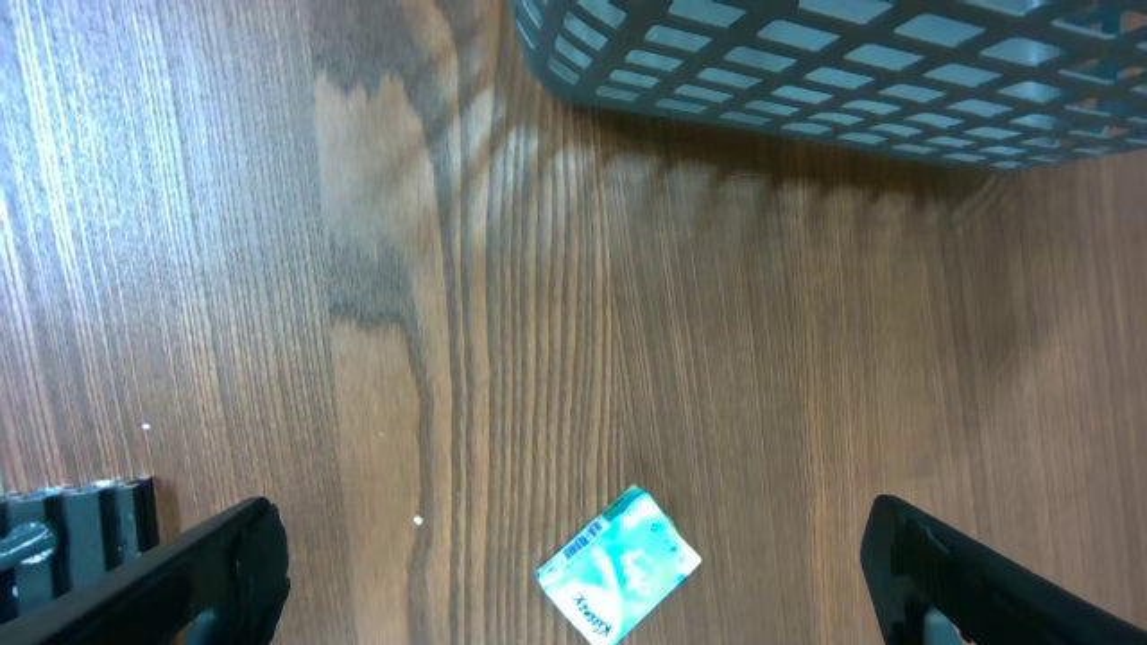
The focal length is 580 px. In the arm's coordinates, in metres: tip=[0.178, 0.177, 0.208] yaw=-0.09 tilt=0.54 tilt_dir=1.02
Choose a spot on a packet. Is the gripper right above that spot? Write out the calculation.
Packet: pixel (619, 567)
Spot straight below the gripper: (464, 395)
Gap right in the picture ≈ 0.080 m
Gap up in the picture ≈ -0.089 m
Picture right, in the arm's axes = (cos(yaw), sin(yaw)) = (cos(-0.09), sin(-0.09)) = (0.996, -0.090)
Picture up, in the arm's axes = (-sin(yaw), cos(yaw)) = (0.090, 0.996)
Move = gap right × picture right + gap up × picture up = 0.080 × (0.996, -0.090) + (-0.089) × (0.090, 0.996) = (0.072, -0.096) m
Goal = tip + move = (0.178, 0.177) + (0.072, -0.096) = (0.250, 0.081) m
Length of the move = √(0.072² + (-0.096)²) = 0.120 m
Lined up (within 0.02 m)? 0.120 ≥ 0.02, so no
